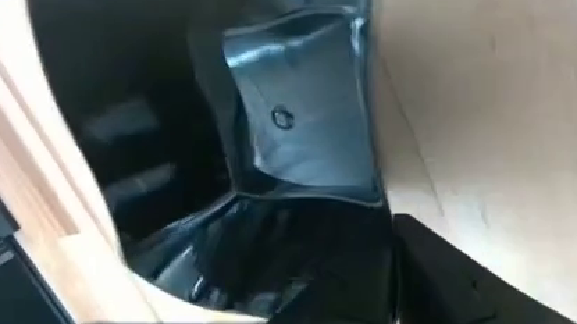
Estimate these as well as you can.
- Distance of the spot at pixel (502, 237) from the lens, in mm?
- 116 mm.
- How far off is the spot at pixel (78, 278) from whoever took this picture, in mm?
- 285 mm.
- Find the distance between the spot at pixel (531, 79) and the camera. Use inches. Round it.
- 4 in.
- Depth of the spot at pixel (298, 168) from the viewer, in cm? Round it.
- 12 cm.
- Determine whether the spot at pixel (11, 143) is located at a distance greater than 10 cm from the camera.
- Yes.
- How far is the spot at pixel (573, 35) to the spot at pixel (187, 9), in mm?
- 92 mm.
